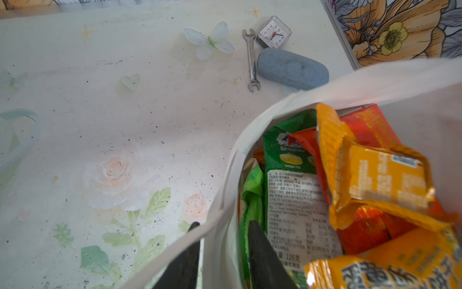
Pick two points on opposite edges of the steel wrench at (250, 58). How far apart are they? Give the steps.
Actual size ≈ 12.9 cm
Edge pixels: (248, 33), (254, 87)
Apparent size = √((254 - 248)² + (87 - 33)²) = 54 px
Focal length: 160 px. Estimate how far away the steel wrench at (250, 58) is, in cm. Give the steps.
Depth = focal length × actual size / apparent size = 160 × 12.9 / 54 = 38.2 cm
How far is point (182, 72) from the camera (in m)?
0.338
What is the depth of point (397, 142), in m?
0.122
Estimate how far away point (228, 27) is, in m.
0.381
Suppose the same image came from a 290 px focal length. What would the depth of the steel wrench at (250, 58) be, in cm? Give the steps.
Depth = focal length × actual size / apparent size = 290 × 12.9 / 54 = 69.3 cm
